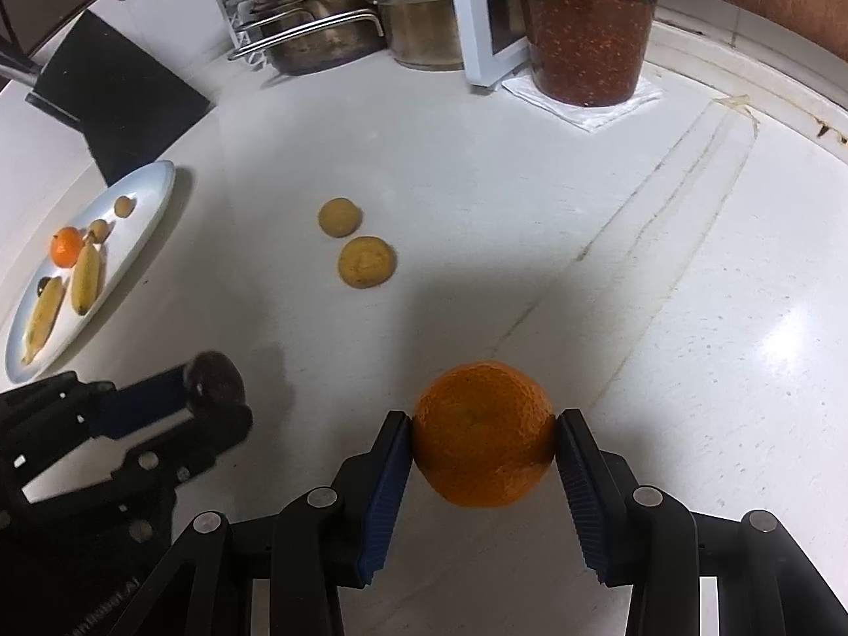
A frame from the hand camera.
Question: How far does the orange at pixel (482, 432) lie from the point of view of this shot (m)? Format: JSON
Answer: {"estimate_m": 0.106}

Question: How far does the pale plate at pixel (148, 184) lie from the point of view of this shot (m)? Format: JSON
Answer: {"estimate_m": 0.289}

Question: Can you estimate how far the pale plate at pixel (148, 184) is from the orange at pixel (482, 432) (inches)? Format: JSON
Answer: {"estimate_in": 16.5}

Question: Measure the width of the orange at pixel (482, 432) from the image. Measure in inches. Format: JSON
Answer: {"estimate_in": 1.6}

